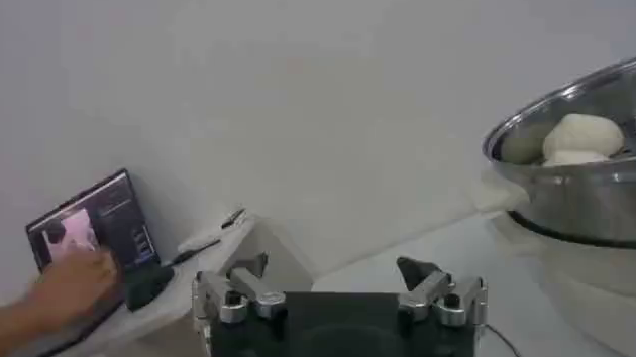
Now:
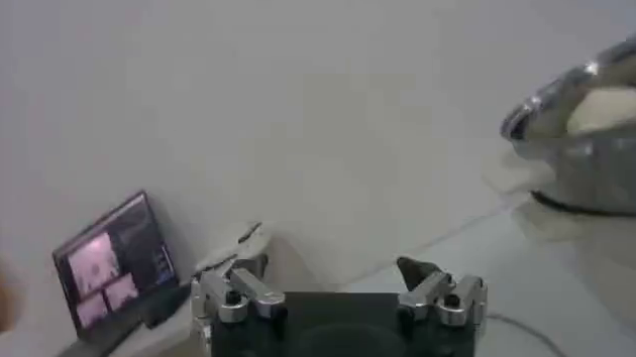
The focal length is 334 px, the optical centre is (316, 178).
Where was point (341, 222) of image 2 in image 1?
[324, 213]
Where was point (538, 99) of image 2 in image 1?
[519, 117]
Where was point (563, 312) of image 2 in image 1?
[522, 314]
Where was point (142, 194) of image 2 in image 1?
[124, 172]
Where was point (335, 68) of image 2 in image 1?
[328, 61]
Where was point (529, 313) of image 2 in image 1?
[492, 313]
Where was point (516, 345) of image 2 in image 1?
[478, 342]
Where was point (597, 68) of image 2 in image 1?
[574, 93]
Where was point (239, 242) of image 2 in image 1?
[223, 227]
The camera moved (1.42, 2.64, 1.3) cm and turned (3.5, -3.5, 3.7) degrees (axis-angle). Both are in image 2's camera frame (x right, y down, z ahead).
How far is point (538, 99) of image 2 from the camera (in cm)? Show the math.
Same point in image 1: (519, 117)
Lens distortion: small
Corrected for the turn = (519, 117) rotated by (-3.5, 3.5, -3.7) degrees = (542, 122)
Parallax in y = 122 - 99 = 23 px
Pixels from centre = 122 - 178 = -56 px
Depth = (focal length · move down - pixels from centre · move ahead) / parallax = (334 · 2.64 - (-56) · 1.3) / 23 = (881.76 - (-72.8)) / 23 = 954.56 / 23 = 41.5 cm
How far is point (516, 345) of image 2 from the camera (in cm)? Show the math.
Same point in image 1: (478, 342)
Lens distortion: small
Corrected for the turn = (478, 342) rotated by (-3.5, 3.5, -3.7) degrees = (522, 362)
Parallax in y = 362 - 345 = 17 px
Pixels from centre = 362 - 178 = 184 px
Depth = (focal length · move down - pixels from centre · move ahead) / parallax = (334 · 2.64 - 184 · 1.3) / 17 = (881.76 - 239.2) / 17 = 642.56 / 17 = 37.8 cm
